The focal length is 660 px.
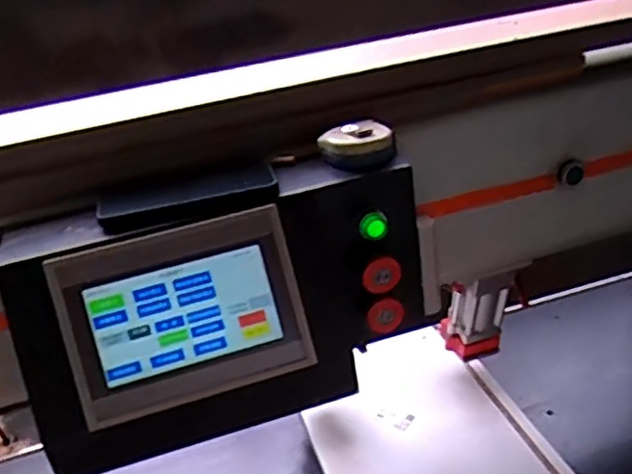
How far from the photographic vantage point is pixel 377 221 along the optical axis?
0.629 metres

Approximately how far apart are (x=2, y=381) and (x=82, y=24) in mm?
1486

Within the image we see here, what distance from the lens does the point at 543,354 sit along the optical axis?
1.230 meters

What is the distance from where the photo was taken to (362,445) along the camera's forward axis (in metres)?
0.920

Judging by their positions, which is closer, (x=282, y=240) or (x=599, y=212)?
(x=282, y=240)

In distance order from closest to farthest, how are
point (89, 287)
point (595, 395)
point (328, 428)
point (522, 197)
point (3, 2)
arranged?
point (89, 287) < point (522, 197) < point (328, 428) < point (595, 395) < point (3, 2)

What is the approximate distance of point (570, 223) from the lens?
91.5 centimetres

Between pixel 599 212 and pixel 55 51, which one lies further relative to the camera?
pixel 55 51

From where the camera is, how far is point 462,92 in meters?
1.104

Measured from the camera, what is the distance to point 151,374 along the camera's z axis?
1.913 ft

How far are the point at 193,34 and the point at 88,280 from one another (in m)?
1.411

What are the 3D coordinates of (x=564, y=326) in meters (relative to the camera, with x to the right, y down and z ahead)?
(0.469, 0.168, 1.245)

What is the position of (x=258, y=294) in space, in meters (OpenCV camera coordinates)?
(-0.052, 0.052, 0.600)

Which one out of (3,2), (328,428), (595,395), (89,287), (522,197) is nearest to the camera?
(89,287)

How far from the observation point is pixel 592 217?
0.917 metres

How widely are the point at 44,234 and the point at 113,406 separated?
0.562 ft

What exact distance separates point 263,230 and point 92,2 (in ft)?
5.123

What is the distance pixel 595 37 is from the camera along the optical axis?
0.978m

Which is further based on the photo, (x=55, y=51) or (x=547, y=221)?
(x=55, y=51)

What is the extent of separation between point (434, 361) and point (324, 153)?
0.554m

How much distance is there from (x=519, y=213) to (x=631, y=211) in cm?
25.2

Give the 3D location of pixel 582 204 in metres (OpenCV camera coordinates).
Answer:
(0.358, -0.043, 0.884)

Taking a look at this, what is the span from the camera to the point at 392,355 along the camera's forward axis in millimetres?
1123
